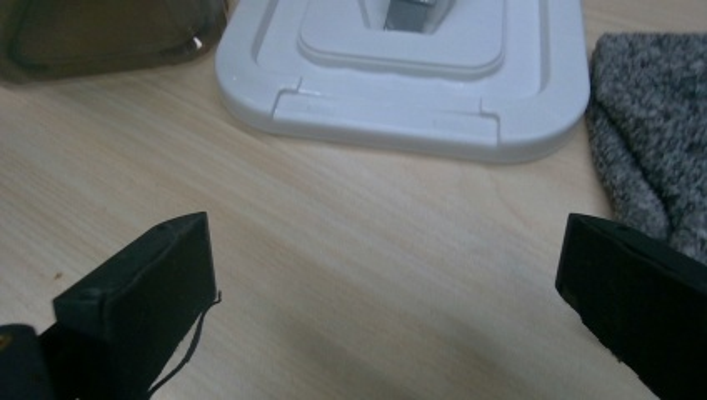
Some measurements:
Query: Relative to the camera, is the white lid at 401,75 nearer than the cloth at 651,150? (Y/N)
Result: N
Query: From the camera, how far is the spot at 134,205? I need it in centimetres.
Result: Its depth is about 14.7 centimetres.
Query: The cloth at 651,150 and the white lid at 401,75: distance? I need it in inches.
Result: 4.0 inches
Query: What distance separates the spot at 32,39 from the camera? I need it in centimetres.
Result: The camera is 19.5 centimetres from the spot at 32,39.
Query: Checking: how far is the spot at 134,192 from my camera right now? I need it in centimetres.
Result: I'd estimate 14.9 centimetres.
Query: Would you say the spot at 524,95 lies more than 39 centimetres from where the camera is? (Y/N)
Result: N
